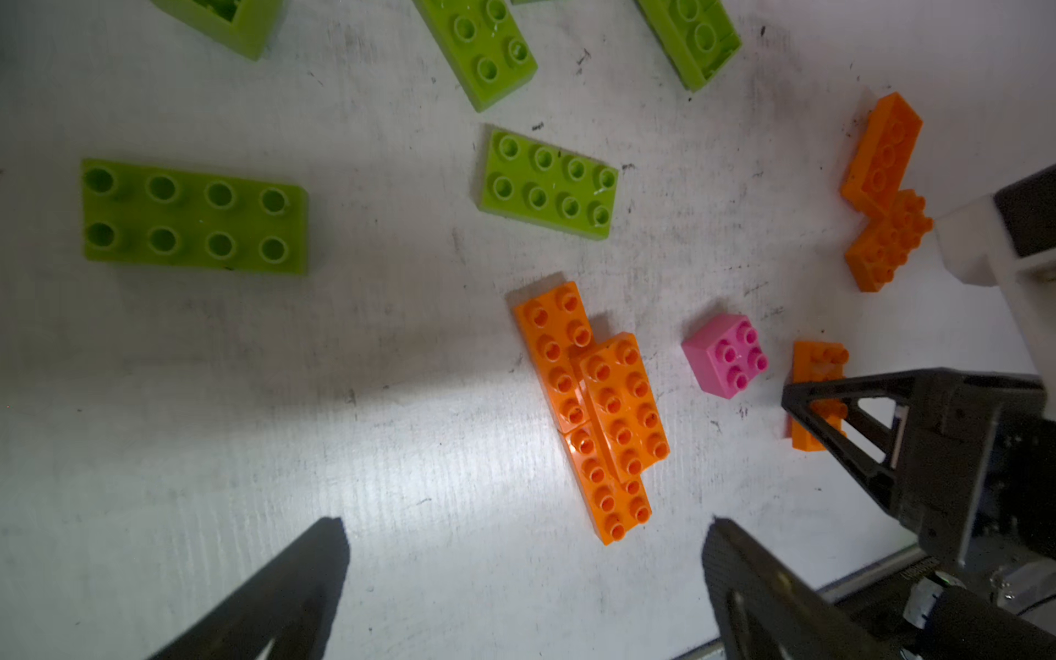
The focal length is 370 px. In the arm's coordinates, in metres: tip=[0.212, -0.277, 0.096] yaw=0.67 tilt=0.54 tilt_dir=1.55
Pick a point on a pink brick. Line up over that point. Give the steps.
Pink brick: pixel (724, 353)
Spot straight below the gripper: (463, 434)
Error right in the image ≈ 0.128 m
Error up in the image ≈ 0.033 m
Image right, in the arm's axes = (cos(yaw), sin(yaw)) = (cos(0.67), sin(0.67)) = (0.784, 0.621)
Image up, in the arm's axes = (-sin(yaw), cos(yaw)) = (-0.621, 0.784)
Move = error right × image right + error up × image up = 0.128 × (0.784, 0.621) + 0.033 × (-0.621, 0.784) = (0.080, 0.105) m
Goal = tip + move = (0.212, -0.277) + (0.080, 0.105) = (0.292, -0.172) m
Distance to move = √(0.080² + 0.105²) = 0.132 m
Lined up before moving (within 0.02 m)? 0.132 ≥ 0.02, so no
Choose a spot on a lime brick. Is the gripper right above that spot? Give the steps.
Lime brick: pixel (159, 216)
Spot straight below the gripper: (463, 434)
Error right in the image ≈ -0.102 m
Error up in the image ≈ 0.086 m
Image right, in the arm's axes = (cos(yaw), sin(yaw)) = (cos(0.67), sin(0.67)) = (0.784, 0.621)
Image up, in the arm's axes = (-sin(yaw), cos(yaw)) = (-0.621, 0.784)
Move = error right × image right + error up × image up = -0.102 × (0.784, 0.621) + 0.086 × (-0.621, 0.784) = (-0.133, 0.004) m
Goal = tip + move = (0.212, -0.277) + (-0.133, 0.004) = (0.079, -0.273) m
Distance to move = √((-0.133)² + 0.004²) = 0.133 m
Lined up (within 0.02 m)? 0.133 ≥ 0.02, so no
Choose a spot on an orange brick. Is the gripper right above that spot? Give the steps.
Orange brick: pixel (889, 141)
Spot straight below the gripper: (463, 434)
Error right in the image ≈ 0.261 m
Error up in the image ≈ 0.149 m
Image right, in the arm's axes = (cos(yaw), sin(yaw)) = (cos(0.67), sin(0.67)) = (0.784, 0.621)
Image up, in the arm's axes = (-sin(yaw), cos(yaw)) = (-0.621, 0.784)
Move = error right × image right + error up × image up = 0.261 × (0.784, 0.621) + 0.149 × (-0.621, 0.784) = (0.112, 0.279) m
Goal = tip + move = (0.212, -0.277) + (0.112, 0.279) = (0.324, 0.002) m
Distance to move = √(0.112² + 0.279²) = 0.301 m
Lined up (within 0.02 m)? 0.301 ≥ 0.02, so no
